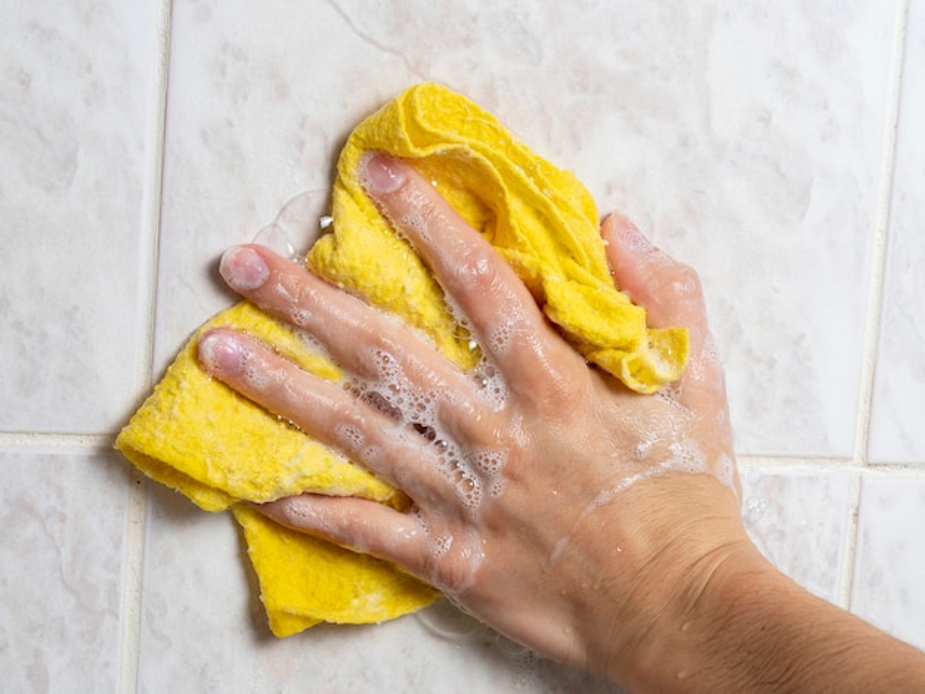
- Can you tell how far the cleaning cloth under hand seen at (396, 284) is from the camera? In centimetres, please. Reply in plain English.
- About 44.1 cm from the camera.
